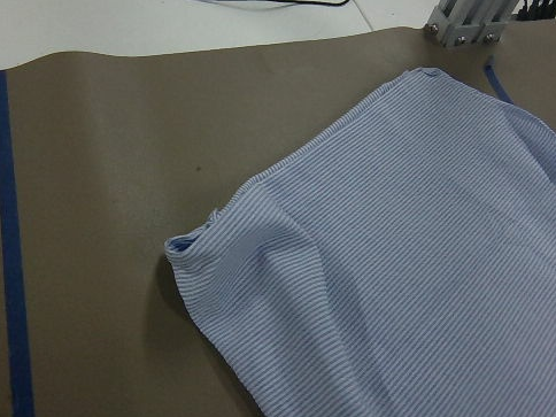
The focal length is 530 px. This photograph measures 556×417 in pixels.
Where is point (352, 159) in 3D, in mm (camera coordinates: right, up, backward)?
(54, 36, -391)

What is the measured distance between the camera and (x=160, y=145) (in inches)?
14.49

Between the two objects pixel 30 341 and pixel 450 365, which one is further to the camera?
pixel 450 365

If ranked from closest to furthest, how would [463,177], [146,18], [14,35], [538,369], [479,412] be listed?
[479,412]
[538,369]
[463,177]
[14,35]
[146,18]

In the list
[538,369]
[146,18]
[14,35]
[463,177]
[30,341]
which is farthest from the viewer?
[146,18]

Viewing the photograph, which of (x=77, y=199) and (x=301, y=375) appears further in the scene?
(x=77, y=199)

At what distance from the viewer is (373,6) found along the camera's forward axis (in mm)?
681

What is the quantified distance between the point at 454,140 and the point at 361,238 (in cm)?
12.9

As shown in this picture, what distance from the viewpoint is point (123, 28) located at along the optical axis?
58.0 centimetres

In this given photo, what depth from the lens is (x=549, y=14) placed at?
0.657m

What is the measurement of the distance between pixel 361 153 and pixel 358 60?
10.4 centimetres

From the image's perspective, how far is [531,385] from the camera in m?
0.318

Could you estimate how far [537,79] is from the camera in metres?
0.482

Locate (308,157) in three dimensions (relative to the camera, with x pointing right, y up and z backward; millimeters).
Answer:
(22, 37, -385)

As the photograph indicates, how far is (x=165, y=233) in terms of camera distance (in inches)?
13.08

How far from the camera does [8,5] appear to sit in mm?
569

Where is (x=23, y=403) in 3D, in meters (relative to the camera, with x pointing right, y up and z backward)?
(-0.126, -0.096, -0.267)

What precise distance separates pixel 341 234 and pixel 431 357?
9.2 centimetres

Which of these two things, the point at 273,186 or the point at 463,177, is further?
the point at 463,177

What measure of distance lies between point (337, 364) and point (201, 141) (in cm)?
17.6

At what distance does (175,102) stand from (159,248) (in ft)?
0.401

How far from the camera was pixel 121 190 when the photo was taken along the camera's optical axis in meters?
0.343

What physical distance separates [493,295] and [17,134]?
0.329 m
